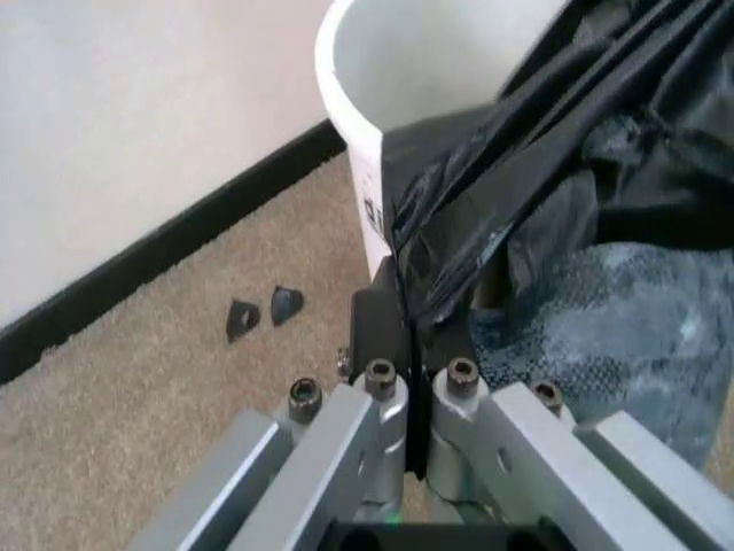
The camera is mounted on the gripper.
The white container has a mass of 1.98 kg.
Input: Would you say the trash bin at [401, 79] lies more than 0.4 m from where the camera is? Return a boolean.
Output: false
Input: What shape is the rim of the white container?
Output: The rim is curved and rounded.
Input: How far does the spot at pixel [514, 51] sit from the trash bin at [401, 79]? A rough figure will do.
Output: approximately 0.11 m
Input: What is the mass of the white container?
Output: 1.98 kg
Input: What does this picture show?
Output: A metal gripper is holding crumpled black material beside a white container on a carpeted floor near a wall.
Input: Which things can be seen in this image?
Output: In view are a gripper, crumpled black material, a grey-blue textured item, a white container, two small dark pieces, a carpet, and a wall with a dark baseboard.
